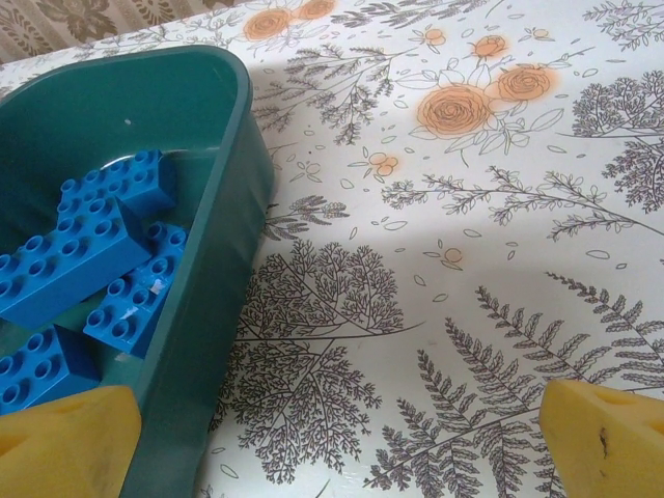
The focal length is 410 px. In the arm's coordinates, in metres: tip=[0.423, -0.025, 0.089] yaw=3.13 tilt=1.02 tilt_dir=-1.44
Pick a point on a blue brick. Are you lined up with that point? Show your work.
Blue brick: at (60, 267)
Going straight down, the gripper lands at: (384, 442)
Offset right in the picture ~ -0.131 m
Offset up in the picture ~ 0.069 m
Picture right, in the arm's axes = (cos(yaw), sin(yaw)) = (cos(3.13), sin(3.13)) = (-1.000, 0.012)
Picture up, in the arm's axes = (-sin(yaw), cos(yaw)) = (-0.012, -1.000)
Move = offset right * picture right + offset up * picture up = -0.131 * (-1.000, 0.012) + 0.069 * (-0.012, -1.000) = (0.130, -0.071) m
Goal = tip + move = (0.423, -0.025) + (0.130, -0.071) = (0.553, -0.096) m
Distance to move = sqrt(0.130**2 + (-0.071)**2) = 0.148 m
Lined up (within 0.02 m)? 0.148 >= 0.02, so no
